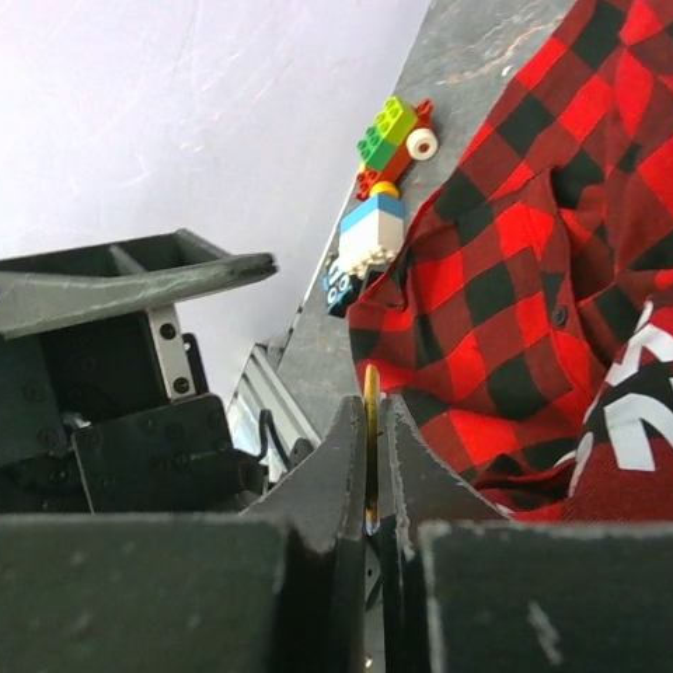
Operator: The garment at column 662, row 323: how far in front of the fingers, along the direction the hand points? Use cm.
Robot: 6.2 cm
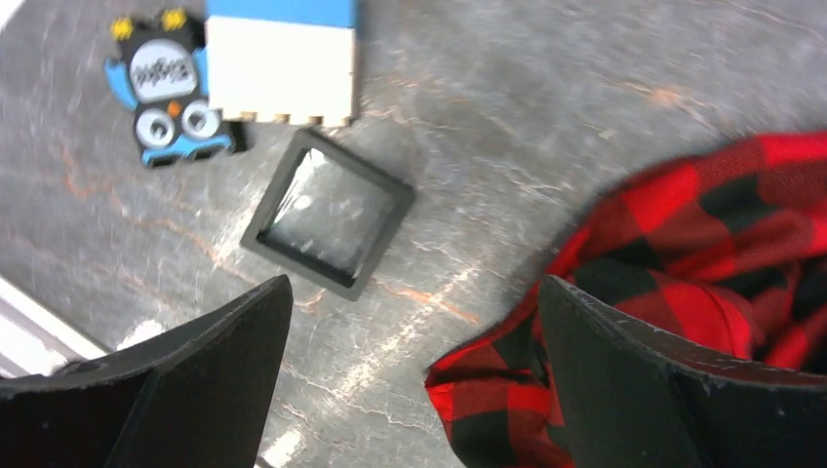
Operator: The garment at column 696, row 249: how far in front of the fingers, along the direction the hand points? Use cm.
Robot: 6.4 cm
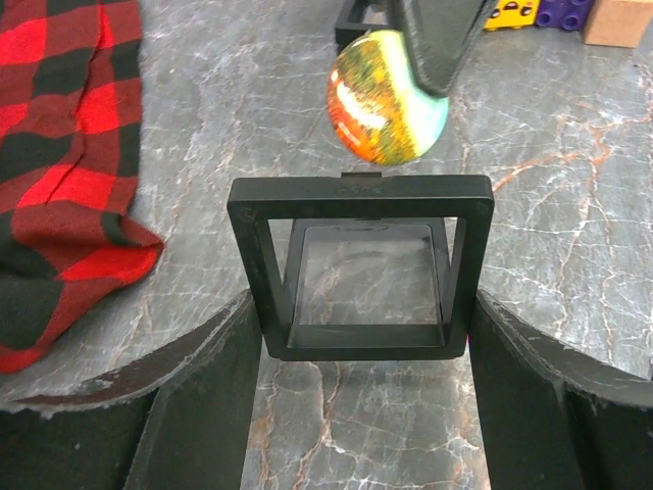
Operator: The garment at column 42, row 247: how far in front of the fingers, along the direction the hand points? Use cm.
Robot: 4.5 cm
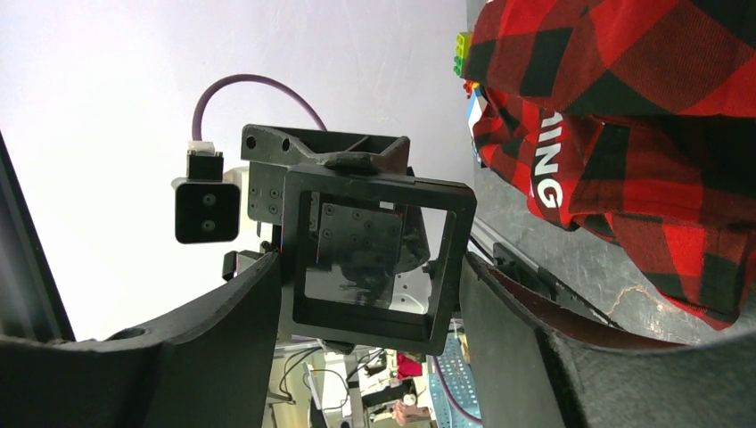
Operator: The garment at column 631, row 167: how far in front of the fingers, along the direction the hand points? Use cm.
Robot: 7.4 cm
